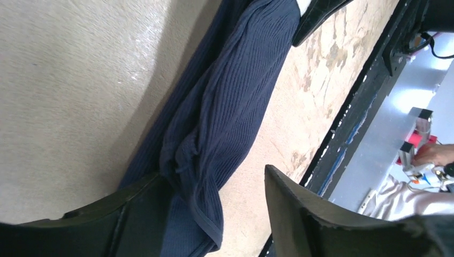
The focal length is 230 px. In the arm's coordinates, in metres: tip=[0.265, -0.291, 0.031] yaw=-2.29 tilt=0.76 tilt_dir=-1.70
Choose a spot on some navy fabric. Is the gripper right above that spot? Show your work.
Navy fabric: at (197, 144)
Spot straight below the gripper: (217, 167)
Error right in the image ≈ -0.018 m
Error up in the image ≈ 0.027 m
Image right, in the arm's axes = (cos(yaw), sin(yaw)) = (cos(-2.29), sin(-2.29)) = (-0.659, -0.752)
Image up, in the arm's axes = (-sin(yaw), cos(yaw)) = (0.752, -0.659)
Move = error right · image right + error up · image up = -0.018 · (-0.659, -0.752) + 0.027 · (0.752, -0.659) = (0.032, -0.004) m
New position = tip + move = (0.265, -0.291) + (0.032, -0.004) = (0.297, -0.295) m
Distance to move = √(0.032² + (-0.004)²) = 0.032 m
Lined up (within 0.02 m)? 0.032 ≥ 0.02, so no
